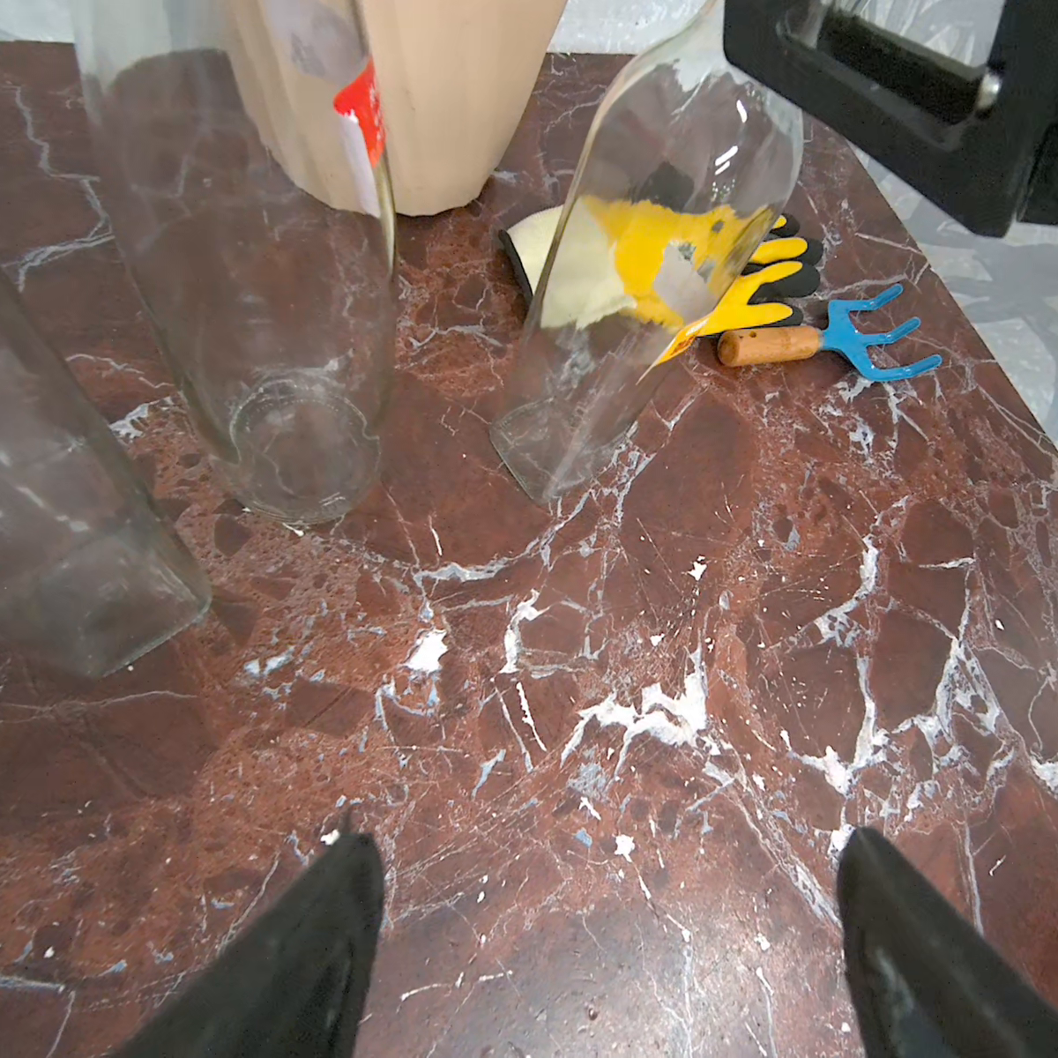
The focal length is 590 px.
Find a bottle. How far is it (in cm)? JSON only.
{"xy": [695, 141], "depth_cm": 17.1}
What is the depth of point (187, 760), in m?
0.231
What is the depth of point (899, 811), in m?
0.340
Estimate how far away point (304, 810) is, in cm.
23.9
